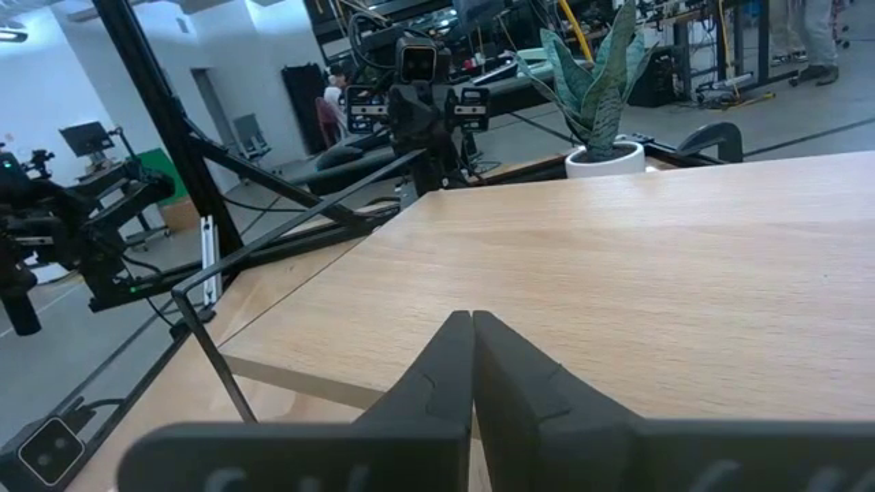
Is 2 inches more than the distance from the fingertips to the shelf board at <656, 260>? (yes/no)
no

